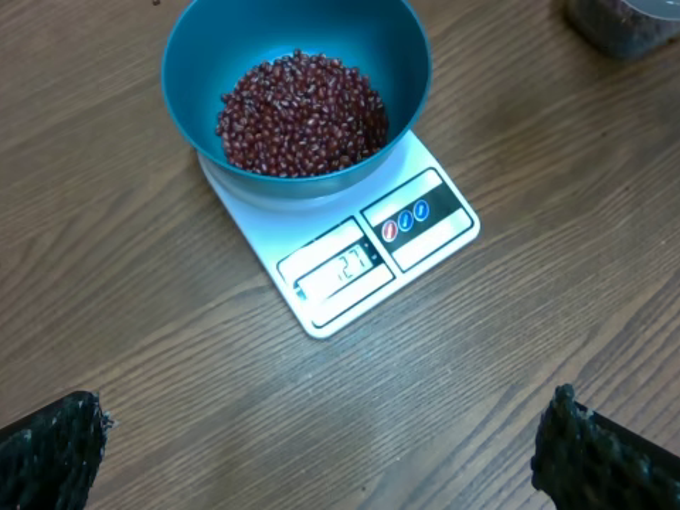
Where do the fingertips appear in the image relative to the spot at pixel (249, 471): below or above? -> Above.
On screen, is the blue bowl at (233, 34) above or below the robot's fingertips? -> Above.
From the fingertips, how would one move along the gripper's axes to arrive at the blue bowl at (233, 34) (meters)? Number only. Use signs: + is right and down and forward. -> [-0.067, -0.070, 0.291]
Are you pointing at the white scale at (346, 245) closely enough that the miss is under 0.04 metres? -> No.
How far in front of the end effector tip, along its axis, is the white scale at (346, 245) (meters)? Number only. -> 0.232
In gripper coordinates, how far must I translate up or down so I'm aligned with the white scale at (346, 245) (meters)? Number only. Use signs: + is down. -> 0.068
